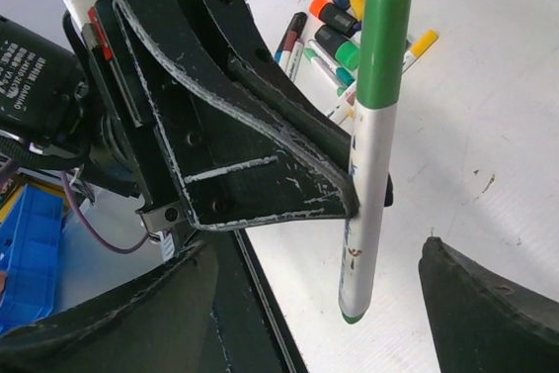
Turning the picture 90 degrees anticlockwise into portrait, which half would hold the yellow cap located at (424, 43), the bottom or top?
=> Top
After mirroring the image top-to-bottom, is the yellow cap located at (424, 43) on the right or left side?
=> Right
